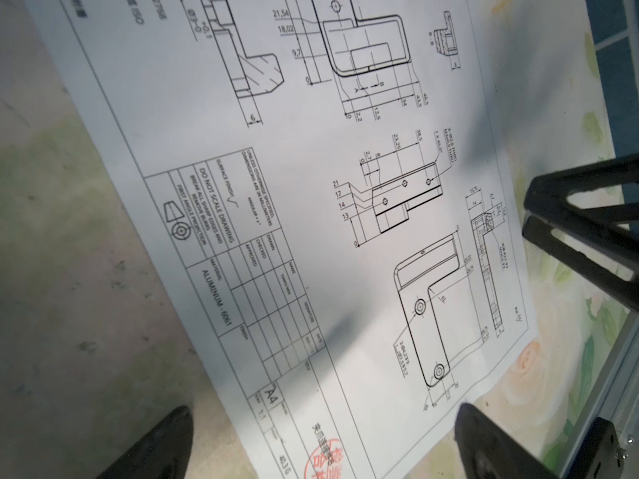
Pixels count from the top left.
### Please report the distance between the lens and pixel [360, 145].
(A) 21.4 centimeters
(B) 12.6 centimeters
B

### Assess if pixel [493, 157] is at a larger distance from the camera than pixel [395, 360].
(A) No
(B) Yes
B

### How far is pixel [493, 157] located from pixel [360, 145]?
(A) 4.9 centimeters
(B) 45.1 centimeters
(C) 10.3 centimeters
(D) 21.5 centimeters
C

### Depth of pixel [75, 62] from the viewer?
(A) 8.2 centimeters
(B) 15.3 centimeters
(C) 4.4 centimeters
A

### Work out how far pixel [549, 69] is from the camera's viewpoint.
(A) 38.1 centimeters
(B) 20.1 centimeters
(C) 72.0 centimeters
B

